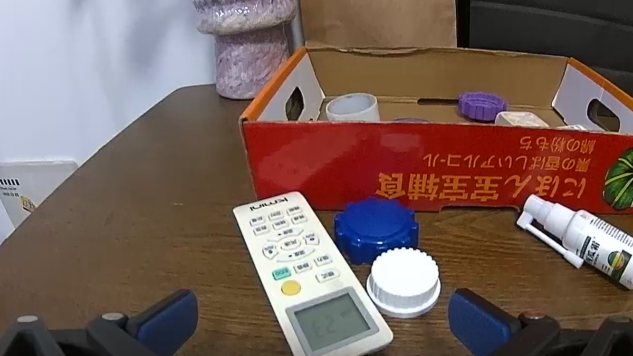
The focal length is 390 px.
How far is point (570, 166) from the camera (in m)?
0.23
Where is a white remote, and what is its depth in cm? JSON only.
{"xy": [308, 276], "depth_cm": 20.8}
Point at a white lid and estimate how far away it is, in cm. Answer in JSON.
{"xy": [404, 282], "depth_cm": 20.1}
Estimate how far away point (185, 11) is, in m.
0.56
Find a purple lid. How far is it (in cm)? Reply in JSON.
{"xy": [482, 103], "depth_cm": 39.0}
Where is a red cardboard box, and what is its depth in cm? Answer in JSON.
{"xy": [458, 165], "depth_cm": 24.7}
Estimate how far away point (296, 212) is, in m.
0.25
